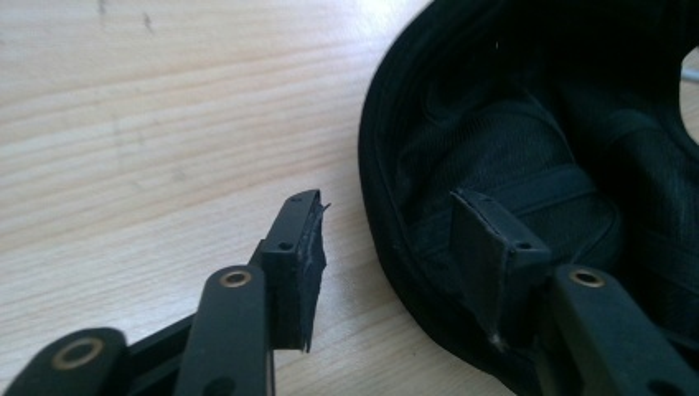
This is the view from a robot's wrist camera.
Quick one: depth of the black cap located at (530, 149)?
Answer:
15.5 centimetres
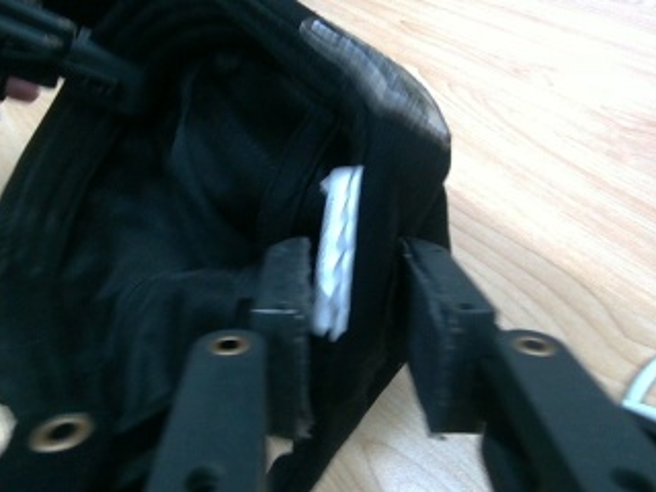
Quick one: depth of the white label located at (339, 247)?
Answer:
9.4 centimetres
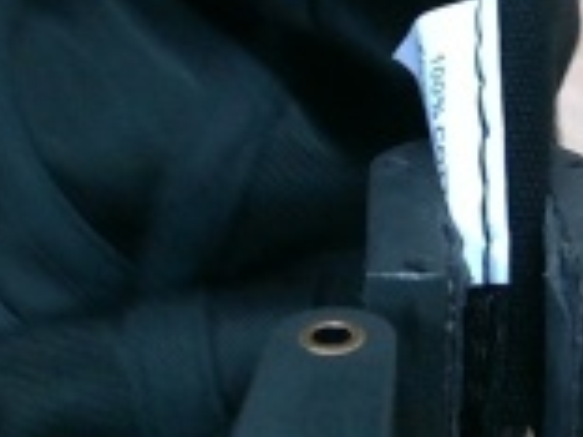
Quick one: depth of the white care label located at (461, 102)?
Answer:
8.9 centimetres
